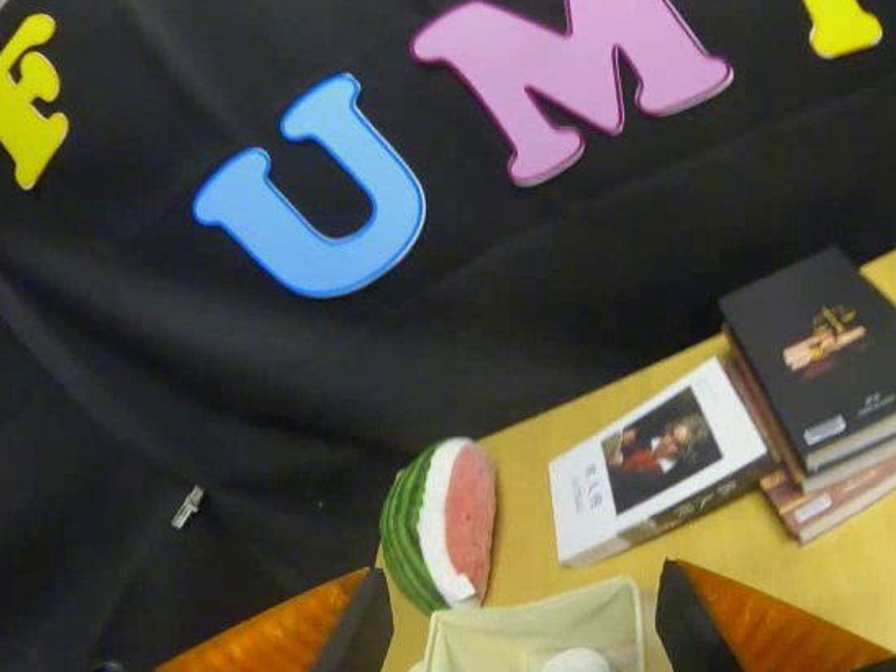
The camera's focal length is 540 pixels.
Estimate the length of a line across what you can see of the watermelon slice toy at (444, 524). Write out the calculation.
Actual span: about 14.7 cm
Opposite edges: (380, 522), (495, 527)
Span in pixels = sqrt((495 - 380)^2 + (527 - 522)^2) = 115 px
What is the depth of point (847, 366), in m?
0.449
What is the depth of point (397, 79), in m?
0.642
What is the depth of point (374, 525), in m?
1.072
